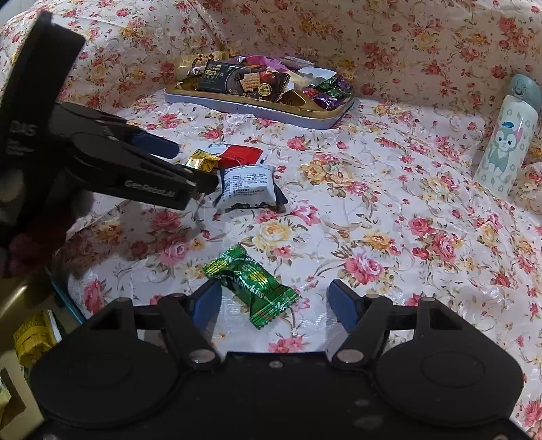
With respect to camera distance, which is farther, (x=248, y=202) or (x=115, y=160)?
(x=248, y=202)

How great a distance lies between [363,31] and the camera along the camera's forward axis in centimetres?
30.3

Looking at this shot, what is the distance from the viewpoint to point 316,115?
0.289 metres

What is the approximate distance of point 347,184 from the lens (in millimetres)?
244

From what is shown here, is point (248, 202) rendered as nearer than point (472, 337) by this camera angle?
No

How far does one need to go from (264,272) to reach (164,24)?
19.36 inches

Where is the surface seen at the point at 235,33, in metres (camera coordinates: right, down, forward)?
(-0.088, -0.395, 0.417)

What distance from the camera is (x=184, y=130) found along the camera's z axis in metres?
0.299

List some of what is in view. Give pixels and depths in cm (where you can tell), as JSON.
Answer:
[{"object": "yellow box", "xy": [34, 335]}, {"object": "cartoon cat", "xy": [508, 135]}, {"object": "green candy", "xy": [252, 284], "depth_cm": 14.9}, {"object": "gold-rimmed tray", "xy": [257, 110], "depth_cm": 30.7}, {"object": "red-and-white packet", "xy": [242, 154], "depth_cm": 25.3}, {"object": "gold candy", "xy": [202, 161], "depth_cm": 22.7}]

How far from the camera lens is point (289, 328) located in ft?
0.479

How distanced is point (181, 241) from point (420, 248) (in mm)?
198

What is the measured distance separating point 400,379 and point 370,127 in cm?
36.5

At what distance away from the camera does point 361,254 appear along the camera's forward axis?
186 mm

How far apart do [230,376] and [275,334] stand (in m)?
0.100

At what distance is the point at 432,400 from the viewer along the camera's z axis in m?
0.036

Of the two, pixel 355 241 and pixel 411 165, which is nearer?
pixel 355 241

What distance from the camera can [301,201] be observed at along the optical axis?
0.732ft

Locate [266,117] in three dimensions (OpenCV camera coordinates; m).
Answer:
(-0.014, -0.134, 0.308)
